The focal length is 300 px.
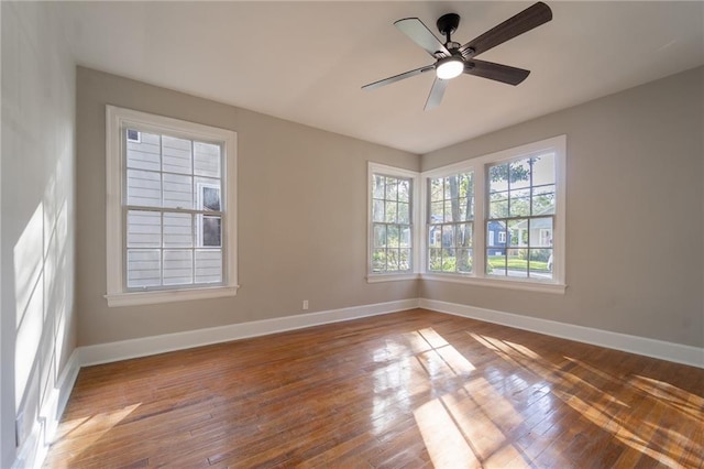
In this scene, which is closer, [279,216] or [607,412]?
[607,412]

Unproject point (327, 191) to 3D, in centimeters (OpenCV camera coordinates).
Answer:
(-37, -64, 449)

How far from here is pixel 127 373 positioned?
8.84 feet

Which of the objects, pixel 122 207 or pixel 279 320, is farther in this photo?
pixel 279 320

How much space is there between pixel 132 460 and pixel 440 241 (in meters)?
4.77

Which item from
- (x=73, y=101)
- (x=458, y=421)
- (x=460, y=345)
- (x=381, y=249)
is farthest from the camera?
(x=381, y=249)

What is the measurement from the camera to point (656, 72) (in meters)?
2.95

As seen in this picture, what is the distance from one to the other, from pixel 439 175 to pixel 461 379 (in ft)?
11.9

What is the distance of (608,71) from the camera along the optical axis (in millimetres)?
2908

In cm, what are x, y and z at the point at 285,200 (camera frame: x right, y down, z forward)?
(-90, -45, 408)

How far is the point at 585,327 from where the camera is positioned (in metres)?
3.55

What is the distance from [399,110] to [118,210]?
10.8ft

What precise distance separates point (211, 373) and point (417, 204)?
4.20 metres

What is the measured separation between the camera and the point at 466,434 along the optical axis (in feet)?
6.08

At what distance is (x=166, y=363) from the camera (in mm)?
2924

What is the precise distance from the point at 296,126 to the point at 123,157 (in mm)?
2032

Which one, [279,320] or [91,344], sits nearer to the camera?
[91,344]

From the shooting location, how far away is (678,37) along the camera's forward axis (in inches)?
96.8

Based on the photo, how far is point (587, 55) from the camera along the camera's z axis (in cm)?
265

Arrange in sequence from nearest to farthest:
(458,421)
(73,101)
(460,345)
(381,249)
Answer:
(458,421) → (73,101) → (460,345) → (381,249)

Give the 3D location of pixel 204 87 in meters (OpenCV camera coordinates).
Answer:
(-1.59, -1.58, 3.25)

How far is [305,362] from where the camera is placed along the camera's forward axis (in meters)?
2.95

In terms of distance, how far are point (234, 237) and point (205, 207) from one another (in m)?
0.48
